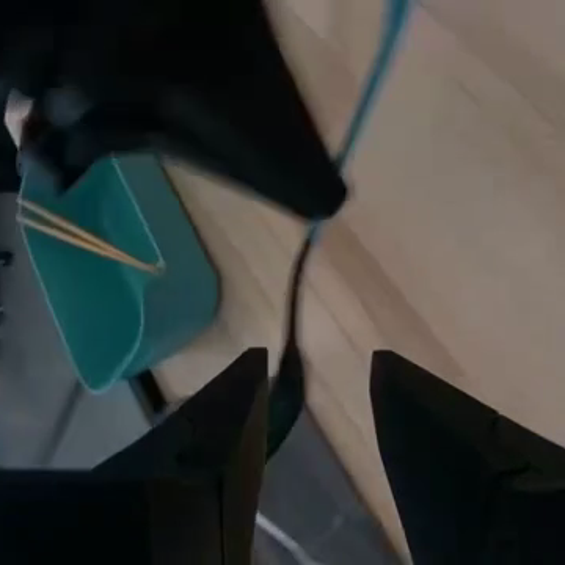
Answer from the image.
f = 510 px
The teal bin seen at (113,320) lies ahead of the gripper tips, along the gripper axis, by 12.7 inches.
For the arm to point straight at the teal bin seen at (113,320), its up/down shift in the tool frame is 5.1 inches down.
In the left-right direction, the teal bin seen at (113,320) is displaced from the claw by 6.4 inches to the left.
